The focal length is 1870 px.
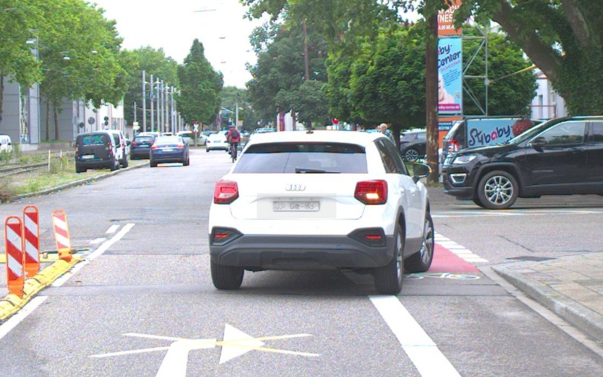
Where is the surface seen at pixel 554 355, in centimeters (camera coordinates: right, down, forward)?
(179, 118, 1336)

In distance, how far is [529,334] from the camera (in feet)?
48.1

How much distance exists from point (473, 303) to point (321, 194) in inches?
68.7

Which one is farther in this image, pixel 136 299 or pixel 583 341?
pixel 136 299

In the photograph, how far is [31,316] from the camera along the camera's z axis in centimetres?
1600

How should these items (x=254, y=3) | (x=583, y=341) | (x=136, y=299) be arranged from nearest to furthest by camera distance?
(x=583, y=341) → (x=136, y=299) → (x=254, y=3)

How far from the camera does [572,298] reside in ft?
55.3

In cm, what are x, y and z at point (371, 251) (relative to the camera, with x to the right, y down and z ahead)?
(62, 56, 1666)

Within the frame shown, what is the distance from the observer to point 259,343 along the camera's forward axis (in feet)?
45.4

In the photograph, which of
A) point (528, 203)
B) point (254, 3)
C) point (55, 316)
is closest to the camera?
point (55, 316)

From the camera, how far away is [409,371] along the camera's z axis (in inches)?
490

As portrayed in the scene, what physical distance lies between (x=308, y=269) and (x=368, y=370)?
429 cm

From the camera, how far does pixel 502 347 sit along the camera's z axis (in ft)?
45.2

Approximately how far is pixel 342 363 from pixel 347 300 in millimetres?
4086

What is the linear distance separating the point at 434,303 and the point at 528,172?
16033mm

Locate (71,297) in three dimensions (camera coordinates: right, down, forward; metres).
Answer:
(-2.16, 1.02, 17.47)

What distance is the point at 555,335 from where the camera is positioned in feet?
48.1

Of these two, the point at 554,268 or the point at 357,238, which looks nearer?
the point at 357,238

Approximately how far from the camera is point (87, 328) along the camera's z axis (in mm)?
14877

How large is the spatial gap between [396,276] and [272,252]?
1176mm

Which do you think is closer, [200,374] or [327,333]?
[200,374]

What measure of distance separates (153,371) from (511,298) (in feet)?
19.9

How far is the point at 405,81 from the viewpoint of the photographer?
6368 cm
